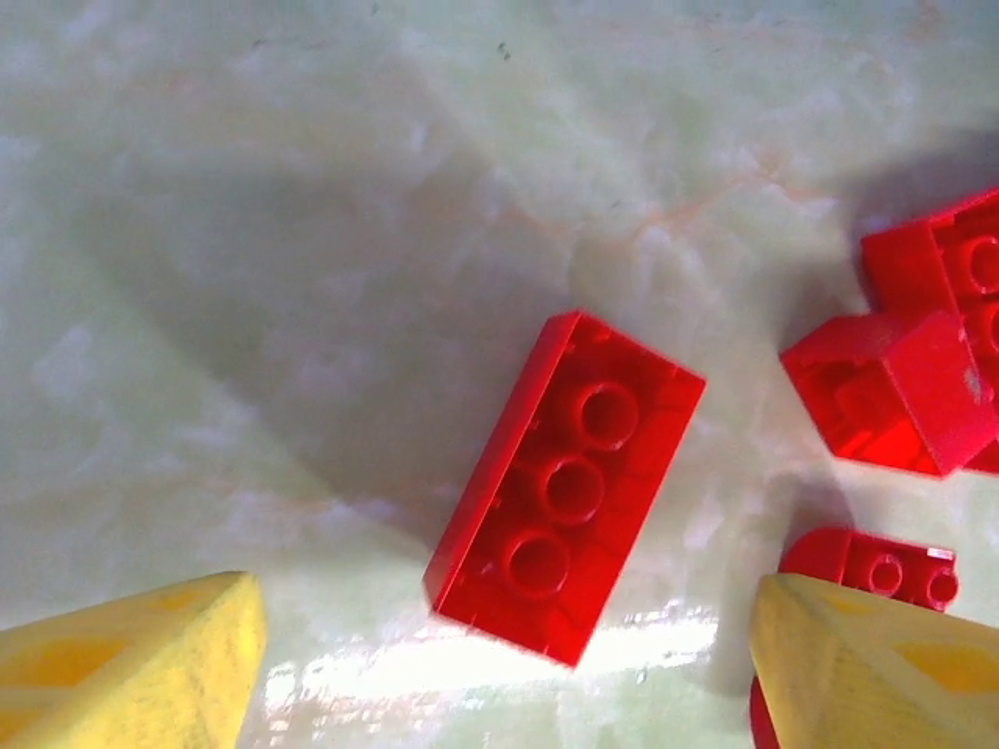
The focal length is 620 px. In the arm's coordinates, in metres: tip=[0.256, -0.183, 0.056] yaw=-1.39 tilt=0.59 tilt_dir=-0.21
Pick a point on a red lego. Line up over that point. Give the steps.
Red lego: pixel (536, 545)
Spot straight below the gripper: (473, 528)
Error right in the picture: about 0.013 m
Error up in the picture: about -0.003 m
Picture right, in the arm's axes = (cos(yaw), sin(yaw)) = (cos(-1.39), sin(-1.39)) = (0.180, -0.984)
Picture up, in the arm's axes = (-sin(yaw), cos(yaw)) = (0.984, 0.180)
Move = error right * picture right + error up * picture up = 0.013 * (0.180, -0.984) + (-0.003) * (0.984, 0.180) = (-0.001, -0.013) m
Goal = tip + move = (0.256, -0.183) + (-0.001, -0.013) = (0.255, -0.196) m
Distance to move = sqrt((-0.001)^2 + (-0.013)^2) = 0.013 m
Already lined up (within 0.02 m)? 0.013 < 0.02, so yes
